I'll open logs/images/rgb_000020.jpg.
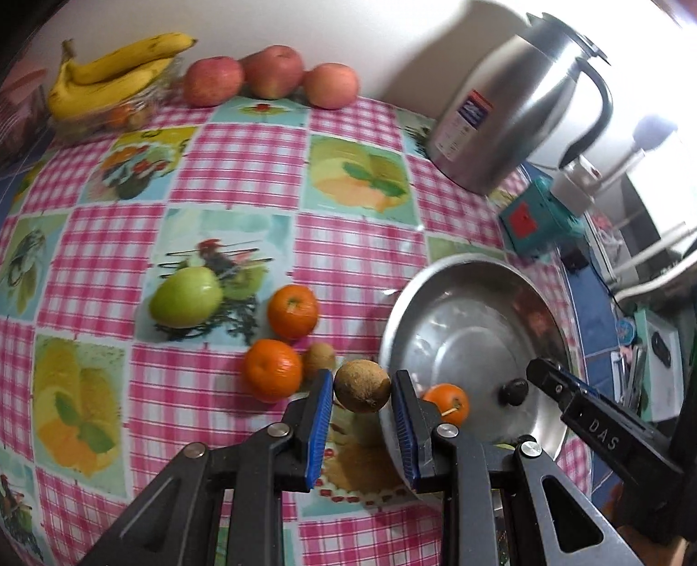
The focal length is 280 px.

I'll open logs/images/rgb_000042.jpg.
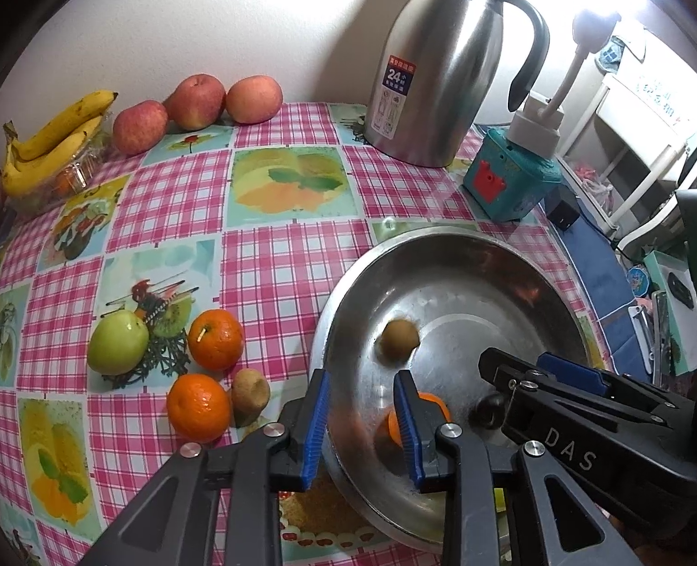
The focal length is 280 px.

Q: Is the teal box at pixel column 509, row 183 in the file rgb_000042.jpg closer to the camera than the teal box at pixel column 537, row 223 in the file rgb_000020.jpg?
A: Yes
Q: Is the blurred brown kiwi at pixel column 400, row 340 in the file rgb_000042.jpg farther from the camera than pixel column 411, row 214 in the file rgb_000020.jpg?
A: No
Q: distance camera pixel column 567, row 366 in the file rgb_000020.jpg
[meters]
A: About 0.228 meters
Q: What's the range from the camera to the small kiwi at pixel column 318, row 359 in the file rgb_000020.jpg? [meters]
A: About 0.175 meters
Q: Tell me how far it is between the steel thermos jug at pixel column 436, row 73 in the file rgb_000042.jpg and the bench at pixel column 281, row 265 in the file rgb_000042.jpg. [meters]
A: About 0.238 meters
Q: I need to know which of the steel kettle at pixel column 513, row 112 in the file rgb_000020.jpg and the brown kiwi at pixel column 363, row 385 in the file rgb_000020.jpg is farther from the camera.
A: The steel kettle
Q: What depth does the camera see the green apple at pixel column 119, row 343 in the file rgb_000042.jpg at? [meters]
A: About 0.128 meters
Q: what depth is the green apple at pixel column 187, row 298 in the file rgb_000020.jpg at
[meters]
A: About 0.156 meters
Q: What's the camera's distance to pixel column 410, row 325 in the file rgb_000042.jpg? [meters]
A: About 0.181 meters
